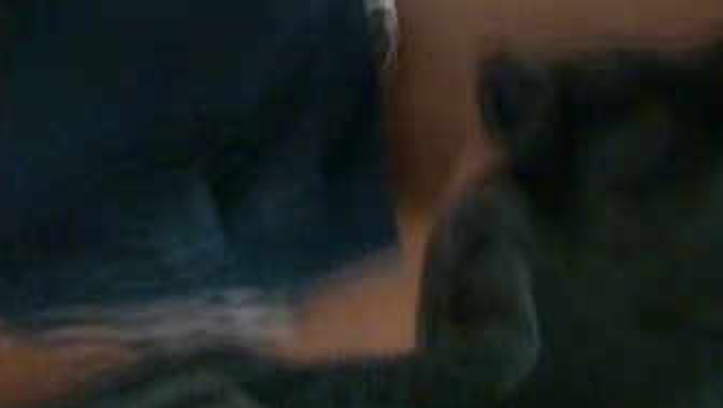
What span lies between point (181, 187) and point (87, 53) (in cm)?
11.6

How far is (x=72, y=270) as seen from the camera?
451mm

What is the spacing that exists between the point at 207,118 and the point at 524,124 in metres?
0.194

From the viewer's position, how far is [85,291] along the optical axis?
0.461 metres

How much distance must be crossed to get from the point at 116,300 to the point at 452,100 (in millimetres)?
249

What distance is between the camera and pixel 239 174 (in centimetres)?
42.5

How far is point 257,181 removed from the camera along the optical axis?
1.399ft

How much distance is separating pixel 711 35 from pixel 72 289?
1.444 ft

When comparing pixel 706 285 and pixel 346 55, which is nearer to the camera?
pixel 706 285

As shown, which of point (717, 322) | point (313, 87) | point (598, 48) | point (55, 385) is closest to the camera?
point (717, 322)

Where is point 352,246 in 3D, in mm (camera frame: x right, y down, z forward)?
(-3, 25, 431)

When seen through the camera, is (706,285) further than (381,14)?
No

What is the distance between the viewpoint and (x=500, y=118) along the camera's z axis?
0.452 metres

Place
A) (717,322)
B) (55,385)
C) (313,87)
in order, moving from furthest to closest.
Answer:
(55,385)
(313,87)
(717,322)

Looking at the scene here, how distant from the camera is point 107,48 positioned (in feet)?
1.526

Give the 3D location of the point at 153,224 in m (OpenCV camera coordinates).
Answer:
(-0.119, 0.012, 0.435)

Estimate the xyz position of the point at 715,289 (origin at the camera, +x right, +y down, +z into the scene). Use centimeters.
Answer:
(19.9, 4.9, 37.3)

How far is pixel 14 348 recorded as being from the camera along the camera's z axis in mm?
530

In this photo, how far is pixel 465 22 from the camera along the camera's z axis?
1.614 ft

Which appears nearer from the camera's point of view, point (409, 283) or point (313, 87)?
point (313, 87)

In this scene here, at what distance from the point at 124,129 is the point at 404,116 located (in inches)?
6.96

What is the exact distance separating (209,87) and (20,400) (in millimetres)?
259

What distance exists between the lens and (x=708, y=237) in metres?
0.384
